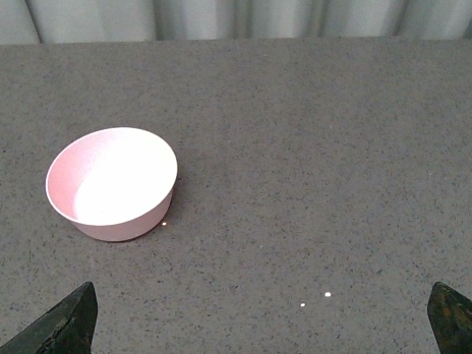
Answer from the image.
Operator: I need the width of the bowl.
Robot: 11.7cm
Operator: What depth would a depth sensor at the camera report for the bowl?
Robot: 42.7cm
